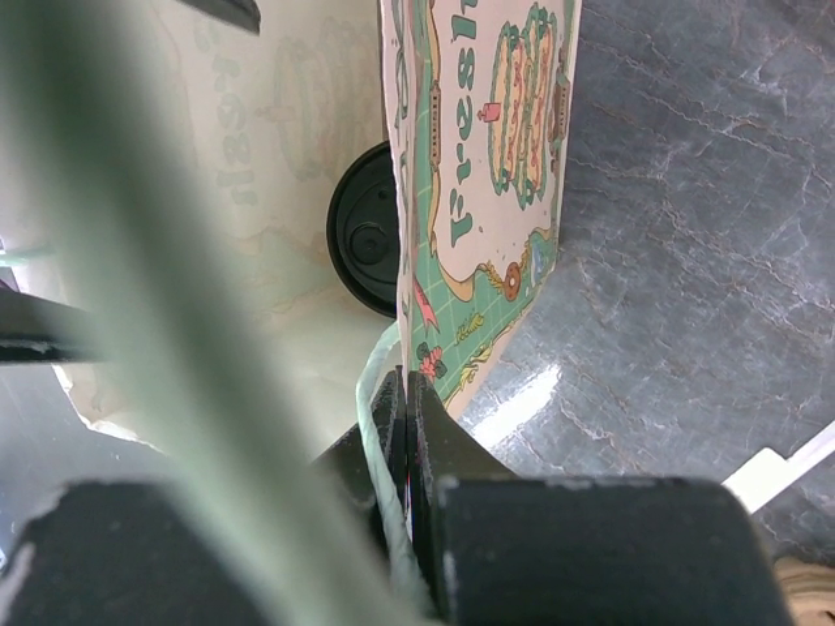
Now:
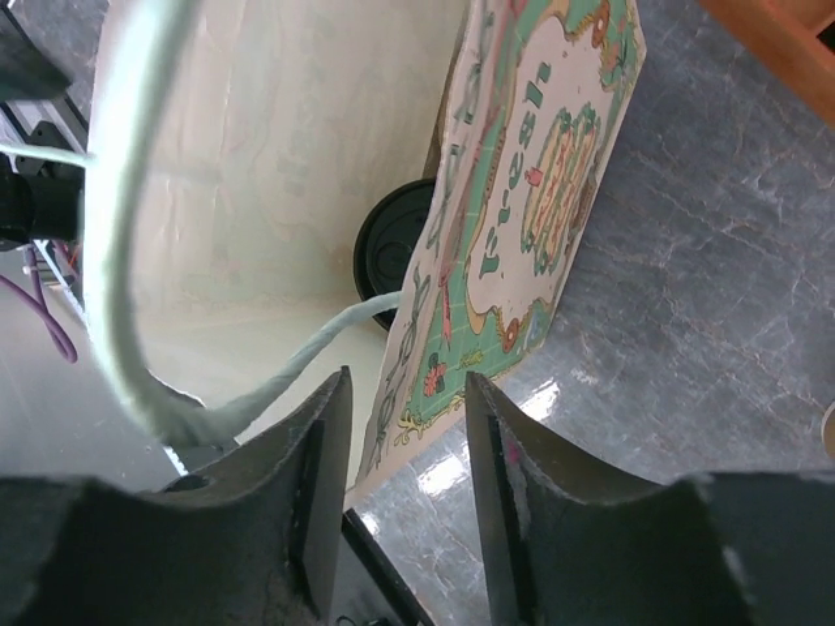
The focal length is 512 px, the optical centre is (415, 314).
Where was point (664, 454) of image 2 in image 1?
[676, 381]
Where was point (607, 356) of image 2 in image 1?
[608, 281]
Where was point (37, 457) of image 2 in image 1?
[28, 448]
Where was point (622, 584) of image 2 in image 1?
on the gripper
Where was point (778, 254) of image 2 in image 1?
[785, 151]
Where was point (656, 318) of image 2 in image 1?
[658, 235]
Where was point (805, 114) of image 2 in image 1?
out of view
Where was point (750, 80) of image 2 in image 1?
out of view
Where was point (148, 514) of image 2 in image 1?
on the gripper
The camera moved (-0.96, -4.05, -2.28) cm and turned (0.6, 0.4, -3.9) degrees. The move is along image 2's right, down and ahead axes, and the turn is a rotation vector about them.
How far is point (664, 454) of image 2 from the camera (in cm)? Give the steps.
In image 1: (676, 381)
Lens distortion: small
Corrected for the turn = (676, 381) rotated by (-0.6, -0.4, 3.9) degrees = (667, 404)
Shift in y = 404 − 454 = -50 px
Pixels from centre = 404 − 314 = 90 px
Depth = (focal length × move down − pixels from centre × move ahead) / shift = (512 × (-4.05) − 90 × (-2.28)) / (-50) = (-2073.6 − (-205.2)) / (-50) = -1868.4 / (-50) = 37.4 cm
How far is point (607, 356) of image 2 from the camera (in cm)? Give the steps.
In image 1: (608, 281)
Lens distortion: small
Corrected for the turn = (608, 281) rotated by (-0.6, -0.4, 3.9) degrees = (605, 299)
Shift in y = 299 − 356 = -57 px
Pixels from centre = 299 − 314 = -15 px
Depth = (focal length × move down − pixels from centre × move ahead) / shift = (512 × (-4.05) − (-15) × (-2.28)) / (-57) = (-2073.6 − 34.2) / (-57) = -2107.8 / (-57) = 37.0 cm
